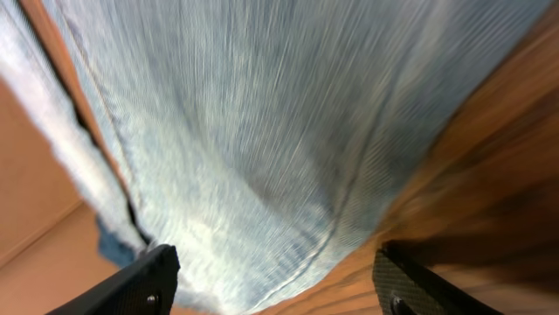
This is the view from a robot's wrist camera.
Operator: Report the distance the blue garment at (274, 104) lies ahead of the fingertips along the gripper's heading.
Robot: Still 11 millimeters.
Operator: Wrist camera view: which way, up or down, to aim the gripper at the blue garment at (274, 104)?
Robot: Up, in its own frame.
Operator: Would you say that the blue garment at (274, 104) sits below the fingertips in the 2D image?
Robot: No.
